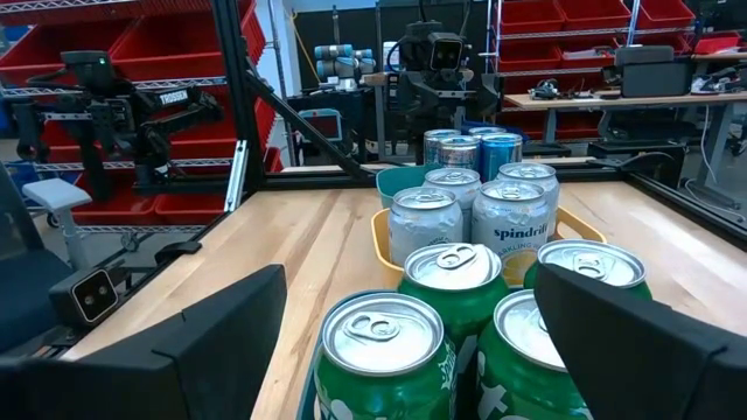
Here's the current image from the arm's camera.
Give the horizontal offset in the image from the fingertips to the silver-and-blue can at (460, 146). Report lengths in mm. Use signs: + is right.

96

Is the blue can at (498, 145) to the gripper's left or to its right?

right

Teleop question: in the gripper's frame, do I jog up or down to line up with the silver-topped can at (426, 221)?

down

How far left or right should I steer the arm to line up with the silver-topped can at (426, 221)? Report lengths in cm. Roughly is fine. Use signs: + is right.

3

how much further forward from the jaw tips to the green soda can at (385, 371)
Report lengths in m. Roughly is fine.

0.02

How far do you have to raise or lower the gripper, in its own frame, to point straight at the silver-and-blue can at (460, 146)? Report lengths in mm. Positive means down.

35

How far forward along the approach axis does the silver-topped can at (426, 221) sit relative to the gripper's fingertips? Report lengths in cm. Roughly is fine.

18

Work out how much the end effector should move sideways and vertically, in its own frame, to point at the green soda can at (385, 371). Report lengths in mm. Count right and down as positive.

[-7, 53]

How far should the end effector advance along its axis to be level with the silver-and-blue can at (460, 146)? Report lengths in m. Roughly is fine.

0.38

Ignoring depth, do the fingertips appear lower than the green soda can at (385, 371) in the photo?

no

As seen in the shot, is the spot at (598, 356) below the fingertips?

yes

